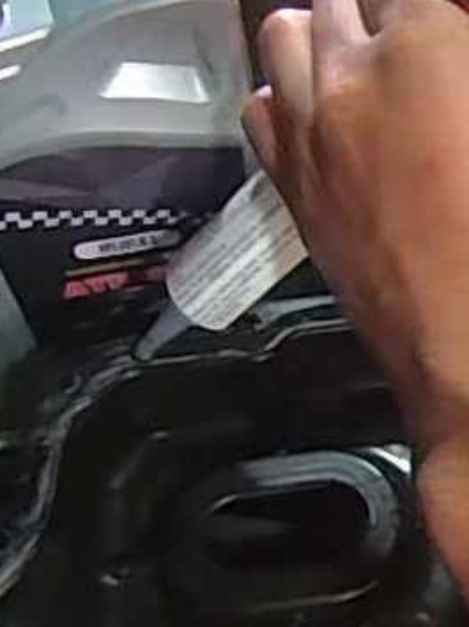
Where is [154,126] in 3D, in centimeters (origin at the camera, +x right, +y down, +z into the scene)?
(-2.5, -6.0, 35.2)

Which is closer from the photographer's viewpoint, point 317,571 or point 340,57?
point 340,57

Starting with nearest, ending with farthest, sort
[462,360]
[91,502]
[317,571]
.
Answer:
[462,360] < [317,571] < [91,502]

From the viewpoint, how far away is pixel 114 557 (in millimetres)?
423

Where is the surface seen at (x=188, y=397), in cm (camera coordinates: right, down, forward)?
(-1.8, 3.3, 44.5)

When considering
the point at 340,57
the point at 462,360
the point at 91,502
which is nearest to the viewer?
the point at 462,360

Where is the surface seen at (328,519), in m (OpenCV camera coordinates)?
(0.036, 0.078, 0.419)

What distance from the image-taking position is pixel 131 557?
1.387ft

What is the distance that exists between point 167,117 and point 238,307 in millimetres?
66

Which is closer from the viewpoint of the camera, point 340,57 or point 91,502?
point 340,57

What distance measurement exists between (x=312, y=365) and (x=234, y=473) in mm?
55

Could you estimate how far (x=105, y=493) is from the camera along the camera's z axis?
1.423 ft

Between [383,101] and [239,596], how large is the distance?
0.649ft

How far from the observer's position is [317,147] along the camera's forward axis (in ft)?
0.91

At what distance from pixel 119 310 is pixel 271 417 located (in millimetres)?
77

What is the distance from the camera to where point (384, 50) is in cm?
25.9

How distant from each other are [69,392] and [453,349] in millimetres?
199

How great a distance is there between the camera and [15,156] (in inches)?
14.13

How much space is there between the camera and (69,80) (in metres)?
0.34

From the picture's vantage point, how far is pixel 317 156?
10.90 inches

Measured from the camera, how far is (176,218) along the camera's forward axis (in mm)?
404

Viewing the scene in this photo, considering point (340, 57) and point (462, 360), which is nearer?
point (462, 360)

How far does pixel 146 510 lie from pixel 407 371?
0.20m
